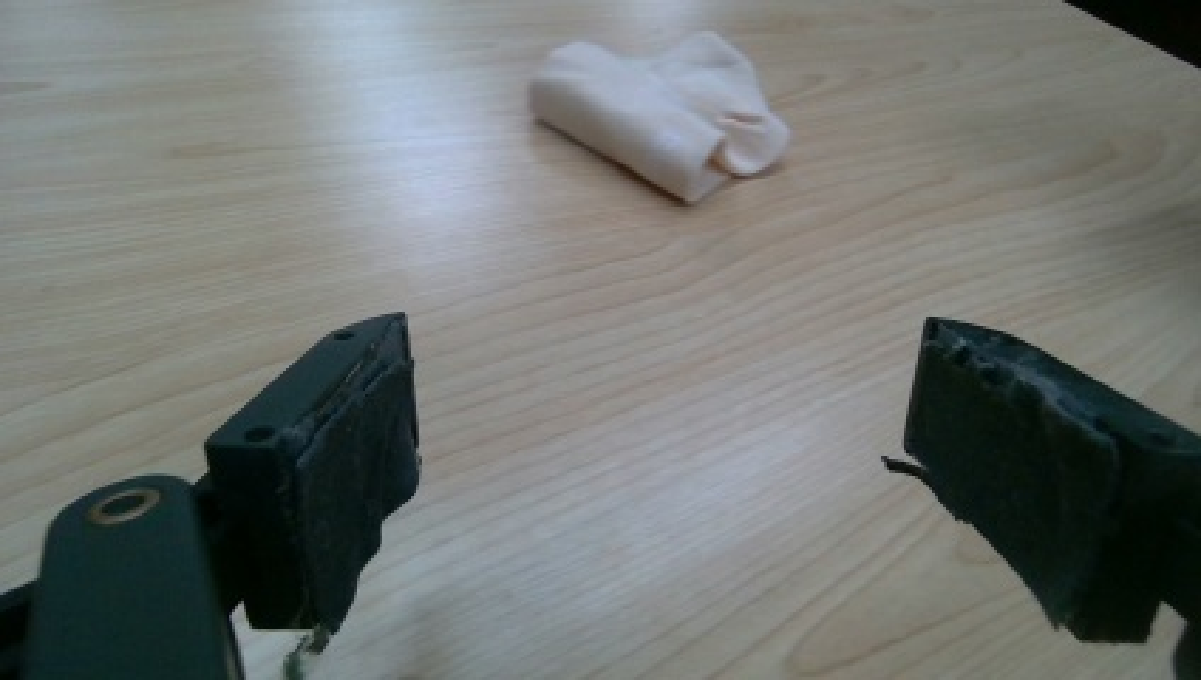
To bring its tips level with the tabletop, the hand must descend fifty-one millimetres.
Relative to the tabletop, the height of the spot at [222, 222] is zero millimetres.
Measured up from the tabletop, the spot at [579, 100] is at nineteen millimetres.
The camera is one hundred forty millimetres above the tabletop.
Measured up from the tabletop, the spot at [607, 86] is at twenty-three millimetres.
